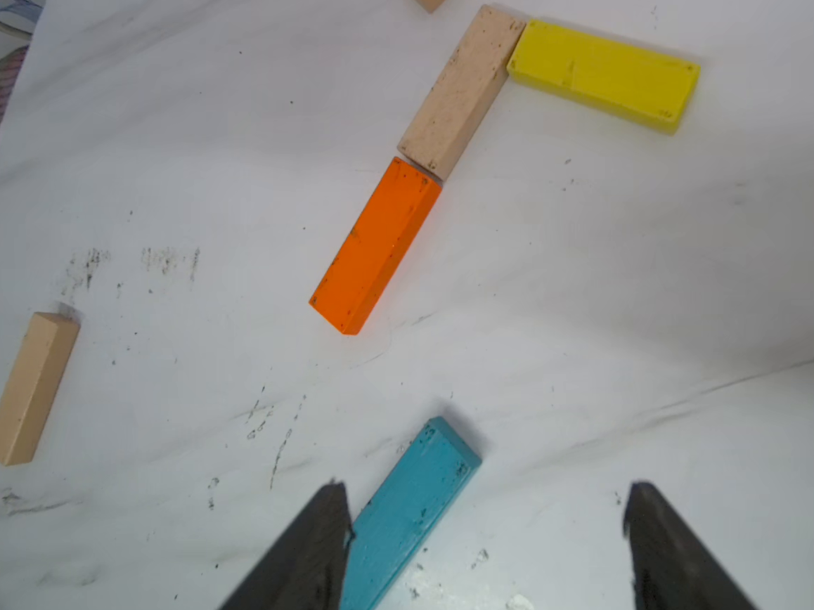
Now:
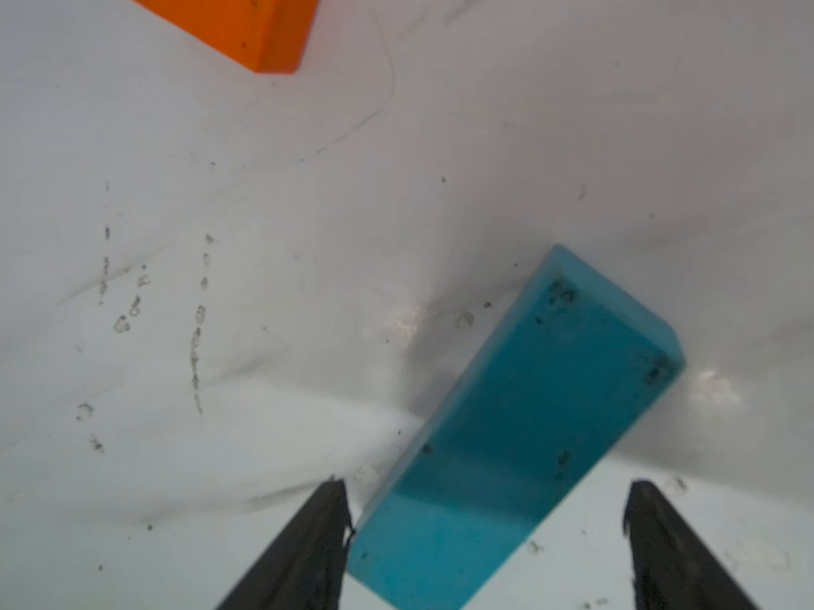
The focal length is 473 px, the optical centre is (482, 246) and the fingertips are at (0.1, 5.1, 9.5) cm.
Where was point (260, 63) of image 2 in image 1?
[345, 330]
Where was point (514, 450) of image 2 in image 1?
[401, 502]
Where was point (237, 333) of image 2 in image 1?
[302, 445]
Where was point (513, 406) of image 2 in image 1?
[404, 479]
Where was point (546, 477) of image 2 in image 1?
[415, 522]
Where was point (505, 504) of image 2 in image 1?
[398, 535]
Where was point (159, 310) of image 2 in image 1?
[271, 429]
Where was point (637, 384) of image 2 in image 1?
[453, 474]
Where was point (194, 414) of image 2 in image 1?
[266, 489]
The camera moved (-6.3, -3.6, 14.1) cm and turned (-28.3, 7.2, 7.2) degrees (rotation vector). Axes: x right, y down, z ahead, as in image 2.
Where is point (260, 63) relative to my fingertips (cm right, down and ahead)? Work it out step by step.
Match in image 1: (345, 330)
Lens distortion: small, but non-square pixels can throw off triangulation
Depth by eye ≈ 8.4 cm
Right of the camera ≈ -3.9 cm
Down from the camera ≈ -3.0 cm
Offset = (right, down, depth) - fingertips = (-3.9, -3.0, 8.4) - (0.1, 5.1, 9.5) = (-4.0, -8.1, -1.1) cm
Would the fingertips close on that exact spot? no
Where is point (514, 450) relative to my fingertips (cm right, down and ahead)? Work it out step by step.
Match in image 1: (401, 502)
Lens distortion: small, but non-square pixels can throw off triangulation
Depth by eye ≈ 9.3 cm
Right of the camera ≈ 0.6 cm
Down from the camera ≈ 3.8 cm
Offset = (right, down, depth) - fingertips = (0.6, 3.8, 9.3) - (0.1, 5.1, 9.5) = (0.5, -1.3, -0.2) cm
Would the fingertips close on that exact spot? maybe
